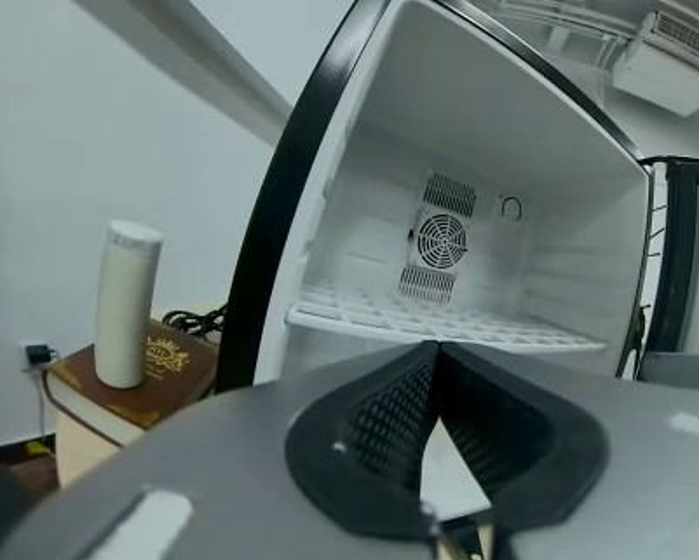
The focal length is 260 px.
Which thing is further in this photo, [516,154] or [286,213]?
[516,154]

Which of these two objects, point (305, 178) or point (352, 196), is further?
point (352, 196)

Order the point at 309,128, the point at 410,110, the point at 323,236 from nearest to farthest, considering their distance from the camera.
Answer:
the point at 309,128 → the point at 410,110 → the point at 323,236

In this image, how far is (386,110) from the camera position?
0.894ft

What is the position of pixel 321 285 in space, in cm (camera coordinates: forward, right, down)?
(32.2, -3.3, 0.6)

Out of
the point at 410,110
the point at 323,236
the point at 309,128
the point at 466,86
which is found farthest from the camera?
the point at 323,236

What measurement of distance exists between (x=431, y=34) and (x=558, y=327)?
0.40 meters

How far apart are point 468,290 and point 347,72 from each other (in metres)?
0.36

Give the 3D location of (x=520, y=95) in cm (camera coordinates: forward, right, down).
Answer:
(16.4, 14.7, -16.6)

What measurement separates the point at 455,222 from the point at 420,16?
11.17 inches

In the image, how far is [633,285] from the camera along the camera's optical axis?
0.20m

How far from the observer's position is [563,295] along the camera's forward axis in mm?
304

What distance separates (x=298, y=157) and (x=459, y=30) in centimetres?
15.5

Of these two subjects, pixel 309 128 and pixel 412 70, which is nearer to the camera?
pixel 309 128

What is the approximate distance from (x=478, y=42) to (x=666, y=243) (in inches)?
12.19

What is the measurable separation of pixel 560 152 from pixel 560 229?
0.480 feet

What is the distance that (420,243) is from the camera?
1.194 ft

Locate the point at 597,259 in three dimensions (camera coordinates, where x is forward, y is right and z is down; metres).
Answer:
(0.252, 0.324, -0.011)

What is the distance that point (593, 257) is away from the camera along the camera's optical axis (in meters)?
0.26

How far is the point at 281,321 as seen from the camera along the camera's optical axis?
0.503ft

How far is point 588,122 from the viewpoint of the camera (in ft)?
0.50

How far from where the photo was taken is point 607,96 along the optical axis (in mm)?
1086

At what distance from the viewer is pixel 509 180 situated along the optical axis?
0.34m
